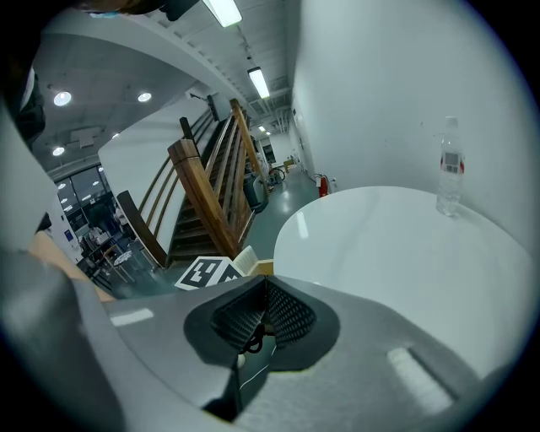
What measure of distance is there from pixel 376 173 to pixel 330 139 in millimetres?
828

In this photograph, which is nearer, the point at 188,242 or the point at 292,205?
the point at 188,242

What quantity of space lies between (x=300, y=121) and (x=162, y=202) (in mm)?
3100

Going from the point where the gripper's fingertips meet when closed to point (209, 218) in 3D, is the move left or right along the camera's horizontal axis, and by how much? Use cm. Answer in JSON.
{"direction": "left", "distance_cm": 47.1}

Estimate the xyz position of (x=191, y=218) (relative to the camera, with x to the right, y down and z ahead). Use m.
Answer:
(-1.217, 0.050, 1.870)

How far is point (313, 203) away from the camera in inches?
17.25

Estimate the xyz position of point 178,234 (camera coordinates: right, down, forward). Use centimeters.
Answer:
(-151.7, 32.5, 189.7)

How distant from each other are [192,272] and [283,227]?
26.2cm

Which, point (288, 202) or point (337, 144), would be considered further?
point (288, 202)

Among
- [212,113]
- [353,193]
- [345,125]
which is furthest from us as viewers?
[212,113]

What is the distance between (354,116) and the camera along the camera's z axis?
601 mm

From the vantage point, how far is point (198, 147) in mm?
2816

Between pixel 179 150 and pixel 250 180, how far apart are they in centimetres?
142.6

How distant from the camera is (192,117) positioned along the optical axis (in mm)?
2708

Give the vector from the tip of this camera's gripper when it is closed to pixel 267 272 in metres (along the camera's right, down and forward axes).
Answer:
(0.007, 0.167, 0.359)

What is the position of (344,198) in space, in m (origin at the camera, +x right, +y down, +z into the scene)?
(0.263, -0.056, 0.398)

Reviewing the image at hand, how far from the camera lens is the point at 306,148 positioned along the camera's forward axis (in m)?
2.588

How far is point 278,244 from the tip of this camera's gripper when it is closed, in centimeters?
20.8

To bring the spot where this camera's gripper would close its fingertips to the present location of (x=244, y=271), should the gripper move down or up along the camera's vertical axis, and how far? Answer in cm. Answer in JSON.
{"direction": "down", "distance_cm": 14.1}

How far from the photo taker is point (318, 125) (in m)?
1.390

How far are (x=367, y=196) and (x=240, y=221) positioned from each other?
1533 mm

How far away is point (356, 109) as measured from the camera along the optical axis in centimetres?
55.1

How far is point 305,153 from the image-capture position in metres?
2.869

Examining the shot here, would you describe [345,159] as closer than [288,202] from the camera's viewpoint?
Yes

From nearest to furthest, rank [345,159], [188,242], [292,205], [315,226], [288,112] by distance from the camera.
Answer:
[315,226] < [345,159] < [188,242] < [292,205] < [288,112]

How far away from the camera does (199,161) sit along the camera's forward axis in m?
0.898

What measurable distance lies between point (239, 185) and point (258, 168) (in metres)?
0.967
